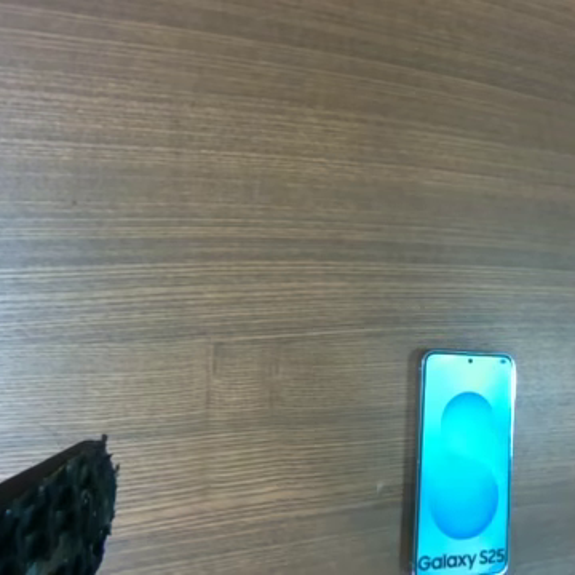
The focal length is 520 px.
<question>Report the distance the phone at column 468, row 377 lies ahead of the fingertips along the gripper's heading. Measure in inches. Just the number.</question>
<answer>8.4</answer>
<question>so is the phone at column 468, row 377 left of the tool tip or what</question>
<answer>no</answer>
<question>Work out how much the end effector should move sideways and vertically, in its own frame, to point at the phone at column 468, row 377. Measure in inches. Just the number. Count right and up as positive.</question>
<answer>(2.7, -5.2)</answer>
